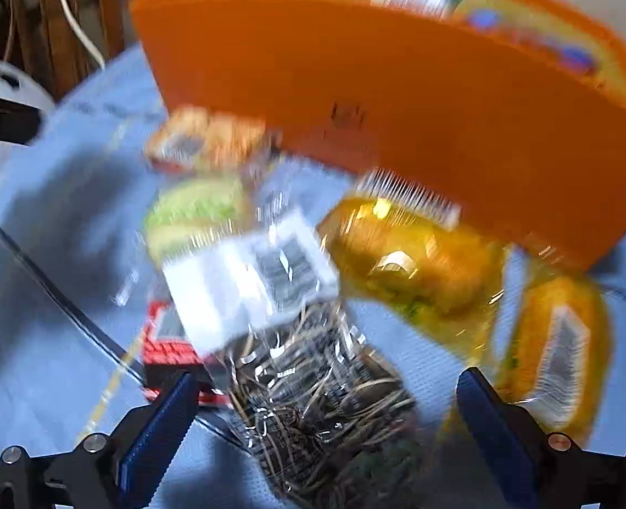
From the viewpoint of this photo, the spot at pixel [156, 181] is 9 in away.
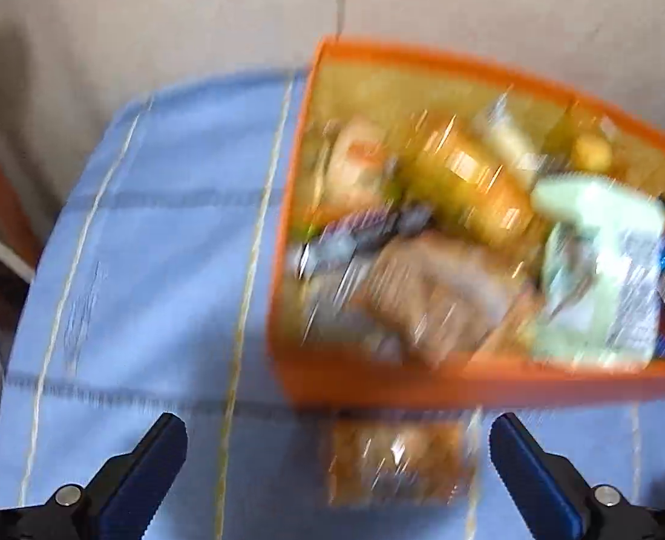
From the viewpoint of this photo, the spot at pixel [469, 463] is 8 in away.
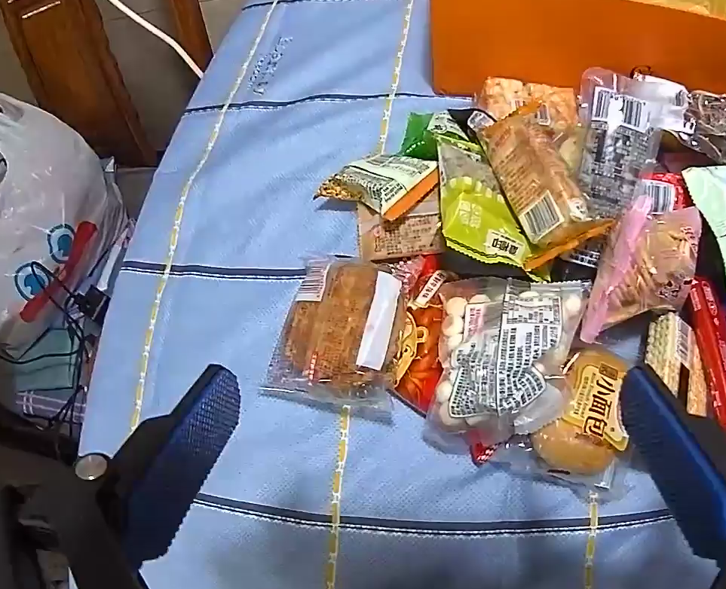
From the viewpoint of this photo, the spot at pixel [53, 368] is 22 in away.
